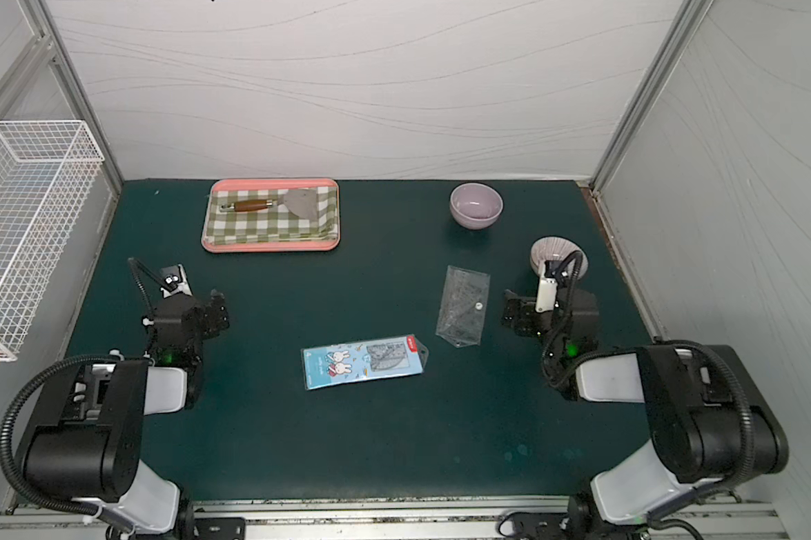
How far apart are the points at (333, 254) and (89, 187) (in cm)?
50.7
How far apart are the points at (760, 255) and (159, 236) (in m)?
1.119
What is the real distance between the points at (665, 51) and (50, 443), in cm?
117.6
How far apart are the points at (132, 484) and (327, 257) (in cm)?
67.6
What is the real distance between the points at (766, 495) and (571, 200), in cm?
66.7
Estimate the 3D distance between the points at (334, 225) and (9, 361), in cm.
68.2
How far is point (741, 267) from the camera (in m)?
0.816
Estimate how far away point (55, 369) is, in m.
0.473
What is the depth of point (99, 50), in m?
0.984
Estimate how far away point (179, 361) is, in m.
0.747
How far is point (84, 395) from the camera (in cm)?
52.3
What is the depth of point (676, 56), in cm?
98.2
